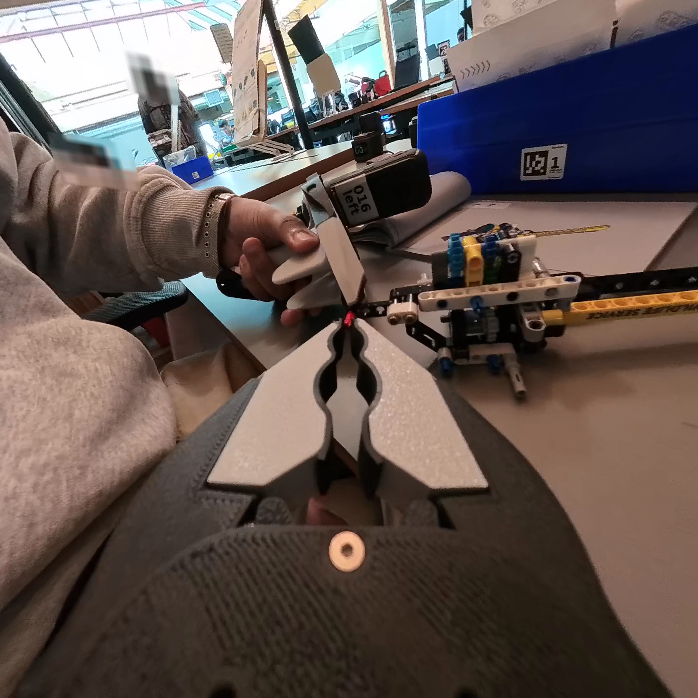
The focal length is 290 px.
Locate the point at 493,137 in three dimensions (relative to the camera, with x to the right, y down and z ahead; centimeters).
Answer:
(15.0, -22.0, 30.5)

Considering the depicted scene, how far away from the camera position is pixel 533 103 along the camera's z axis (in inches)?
10.33

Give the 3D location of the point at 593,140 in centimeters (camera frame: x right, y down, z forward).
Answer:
(21.0, -17.9, 25.2)

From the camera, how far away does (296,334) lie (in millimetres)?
239

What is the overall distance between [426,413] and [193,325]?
83.8 cm

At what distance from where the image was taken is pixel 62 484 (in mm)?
122

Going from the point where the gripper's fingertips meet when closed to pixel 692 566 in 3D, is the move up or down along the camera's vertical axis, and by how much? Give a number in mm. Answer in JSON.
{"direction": "down", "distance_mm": 78}

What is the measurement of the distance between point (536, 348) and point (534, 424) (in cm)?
3.9

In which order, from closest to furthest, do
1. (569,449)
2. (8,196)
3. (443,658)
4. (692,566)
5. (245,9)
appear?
1. (443,658)
2. (692,566)
3. (569,449)
4. (8,196)
5. (245,9)

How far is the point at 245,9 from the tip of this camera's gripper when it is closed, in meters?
1.60

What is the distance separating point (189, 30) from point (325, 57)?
4077 millimetres

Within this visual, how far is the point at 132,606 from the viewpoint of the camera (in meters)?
0.04

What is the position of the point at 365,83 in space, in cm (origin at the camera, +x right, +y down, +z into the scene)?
(14.1, -221.3, 243.8)

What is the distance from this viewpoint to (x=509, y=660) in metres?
0.04

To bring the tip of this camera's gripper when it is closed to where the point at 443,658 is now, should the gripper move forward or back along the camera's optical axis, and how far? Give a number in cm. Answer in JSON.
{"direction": "back", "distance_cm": 11.3}

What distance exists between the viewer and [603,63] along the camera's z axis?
0.22m

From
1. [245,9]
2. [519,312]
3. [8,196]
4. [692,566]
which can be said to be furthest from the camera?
[245,9]

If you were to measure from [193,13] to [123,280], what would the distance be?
22.632 feet

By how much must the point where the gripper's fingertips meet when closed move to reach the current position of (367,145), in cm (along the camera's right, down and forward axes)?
(4.7, -49.0, 57.6)

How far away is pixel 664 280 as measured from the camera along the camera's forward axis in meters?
0.13

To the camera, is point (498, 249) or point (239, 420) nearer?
point (239, 420)

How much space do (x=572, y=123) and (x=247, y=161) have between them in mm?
4853

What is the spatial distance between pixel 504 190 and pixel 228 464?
1.291ft

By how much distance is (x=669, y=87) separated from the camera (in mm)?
205

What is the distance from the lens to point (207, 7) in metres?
4.51

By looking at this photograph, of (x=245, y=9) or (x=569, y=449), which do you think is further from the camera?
(x=245, y=9)

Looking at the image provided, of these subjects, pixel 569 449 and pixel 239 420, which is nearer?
pixel 239 420
